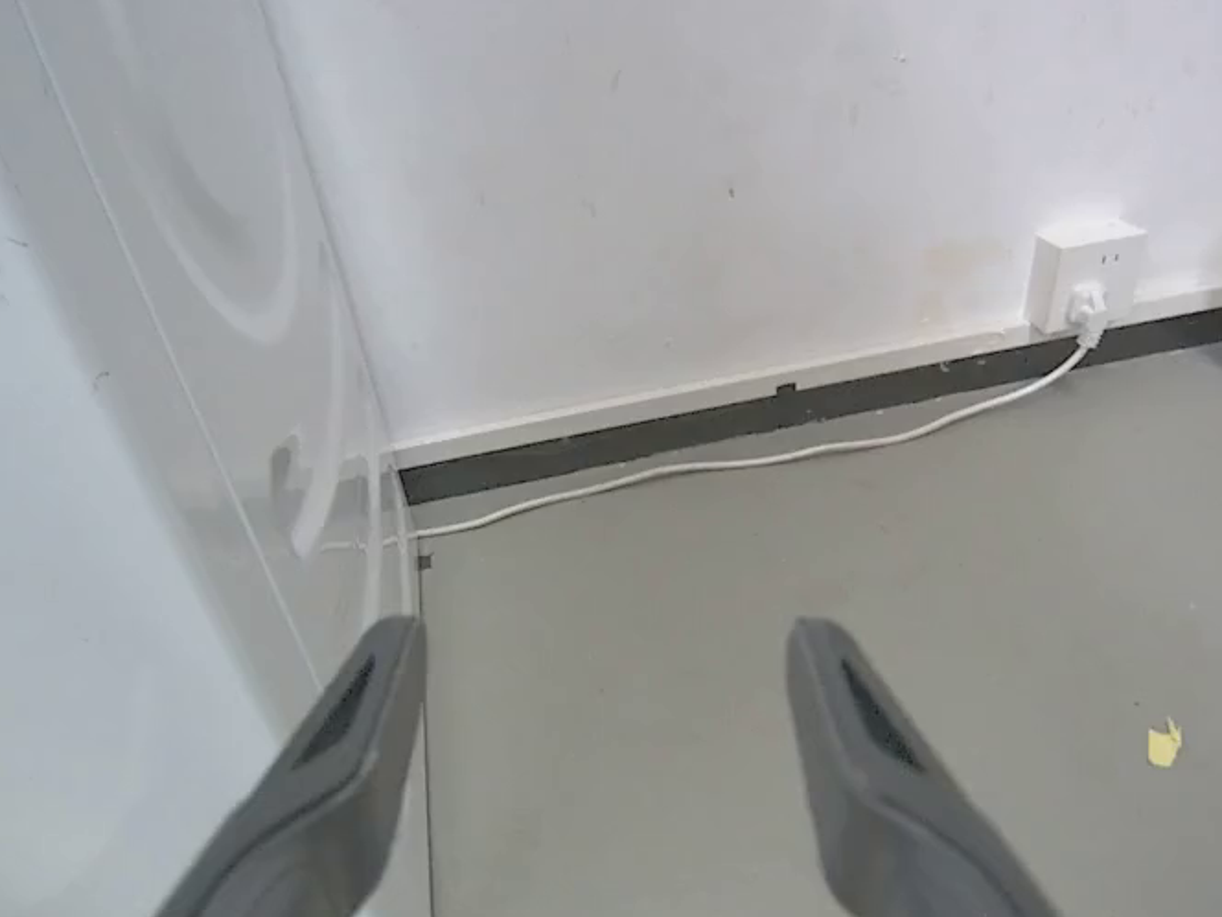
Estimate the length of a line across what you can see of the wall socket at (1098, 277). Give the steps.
True size ≈ 10.2 cm
Edges: (1031, 277), (1138, 277)
Size in the image = 1138 - 1031 = 107 px
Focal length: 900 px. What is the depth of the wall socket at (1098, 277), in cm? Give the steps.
Distance from the camera = focal length × true size / size in the image = 900 × 10.2 / 107 = 85.8 cm
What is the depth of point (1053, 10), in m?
0.72
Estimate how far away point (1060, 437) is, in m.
0.86
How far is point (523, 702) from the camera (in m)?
0.70
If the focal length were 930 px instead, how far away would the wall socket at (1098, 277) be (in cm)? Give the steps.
Distance from the camera = focal length × true size / size in the image = 930 × 10.2 / 107 = 88.7 cm
